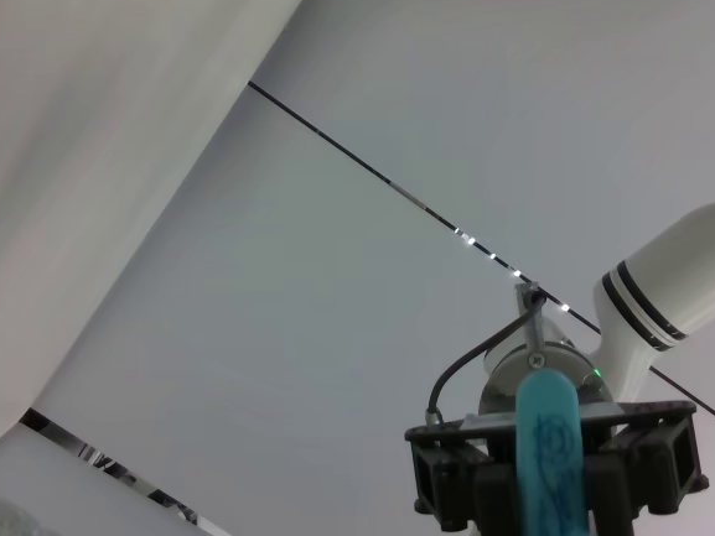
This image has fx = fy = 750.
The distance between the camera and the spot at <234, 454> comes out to 31.4 inches.
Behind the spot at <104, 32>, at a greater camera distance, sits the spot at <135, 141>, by 6.3 inches.
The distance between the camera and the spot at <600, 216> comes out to 29.9 inches.
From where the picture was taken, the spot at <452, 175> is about 29.7 inches away.
